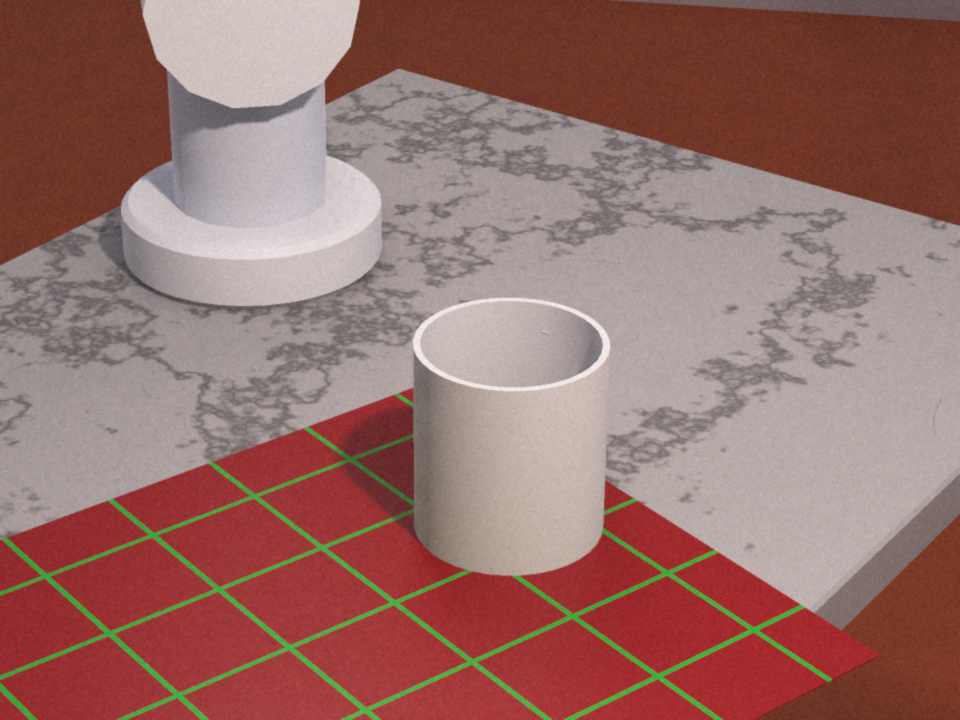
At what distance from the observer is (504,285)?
4.242ft

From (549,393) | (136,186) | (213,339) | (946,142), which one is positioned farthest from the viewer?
(946,142)

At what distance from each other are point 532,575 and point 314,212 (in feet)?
1.043

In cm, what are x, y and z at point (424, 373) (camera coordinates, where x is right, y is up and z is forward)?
(-2.4, -0.6, 102.4)

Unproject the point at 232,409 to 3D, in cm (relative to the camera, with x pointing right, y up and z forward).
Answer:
(-12.1, -2.4, 117.3)

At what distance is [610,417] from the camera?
1.170 m

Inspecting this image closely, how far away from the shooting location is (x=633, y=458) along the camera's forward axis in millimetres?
1136

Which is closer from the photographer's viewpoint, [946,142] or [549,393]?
[549,393]

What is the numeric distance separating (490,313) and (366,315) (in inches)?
7.70

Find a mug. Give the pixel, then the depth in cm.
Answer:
(510, 444), 101.5 cm

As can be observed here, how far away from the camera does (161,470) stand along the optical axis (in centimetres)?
112.3

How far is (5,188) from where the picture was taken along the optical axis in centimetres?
357.0

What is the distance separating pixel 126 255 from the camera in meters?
1.298

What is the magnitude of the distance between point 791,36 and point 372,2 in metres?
0.743

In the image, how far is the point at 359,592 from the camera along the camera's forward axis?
3.394 ft

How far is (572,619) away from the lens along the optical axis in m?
1.018

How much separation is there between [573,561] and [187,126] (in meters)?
0.350
